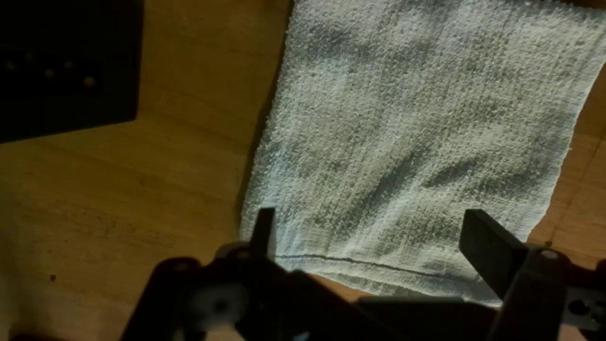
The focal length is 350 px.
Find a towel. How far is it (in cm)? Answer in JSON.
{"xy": [434, 88], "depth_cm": 22.4}
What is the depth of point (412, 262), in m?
0.26
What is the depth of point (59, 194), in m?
0.28
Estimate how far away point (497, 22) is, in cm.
20.8
